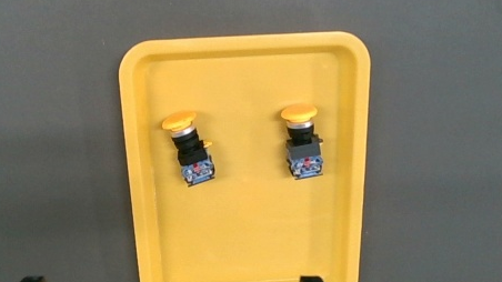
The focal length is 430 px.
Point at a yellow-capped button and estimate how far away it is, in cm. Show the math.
Pixel: (297, 113)
Opposite edges: (281, 113), (317, 113)
Apparent span = 317 - 281 = 36 px
Physical span ≈ 3.8 cm
Distance from the camera = focal length * physical span / apparent span = 430 * 3.8 / 36 = 45.4 cm
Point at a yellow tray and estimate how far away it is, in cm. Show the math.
Pixel: (226, 244)
Opposite edges: (130, 180), (363, 168)
Apparent span = sqrt((363 - 130)^2 + (180 - 168)^2) = 233 px
Physical span ≈ 26.4 cm
Distance from the camera = focal length * physical span / apparent span = 430 * 26.4 / 233 = 48.7 cm
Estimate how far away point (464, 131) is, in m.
0.506
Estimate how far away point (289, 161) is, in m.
0.496
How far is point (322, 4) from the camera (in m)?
0.466
